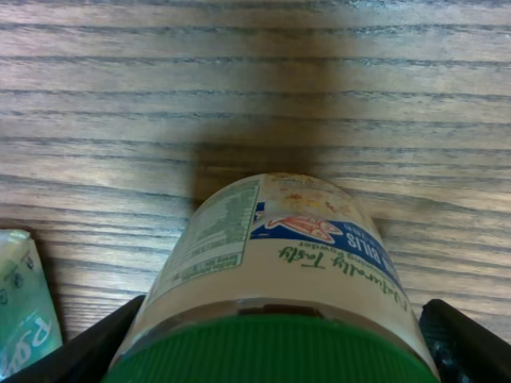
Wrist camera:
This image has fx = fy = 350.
If x increases rightward in the image, is the image x of the lid @ (261,349) minus the image x of the smaller teal packet @ (10,325) positive or negative?
(A) positive
(B) negative
A
Would pushing the lid @ (261,349) toward the smaller teal packet @ (10,325) send it rightward in this image?
(A) no
(B) yes
A
